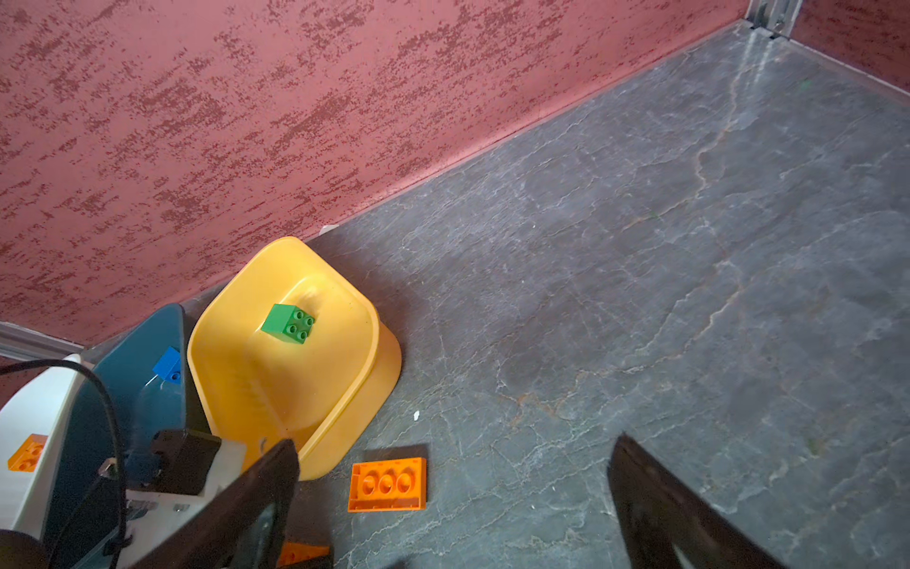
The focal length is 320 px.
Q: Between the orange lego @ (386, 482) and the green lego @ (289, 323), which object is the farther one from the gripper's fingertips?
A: green lego
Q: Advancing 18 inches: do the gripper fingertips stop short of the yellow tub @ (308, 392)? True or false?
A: False
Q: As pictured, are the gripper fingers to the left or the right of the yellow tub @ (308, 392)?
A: right
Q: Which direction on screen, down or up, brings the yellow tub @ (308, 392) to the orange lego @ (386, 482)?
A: down
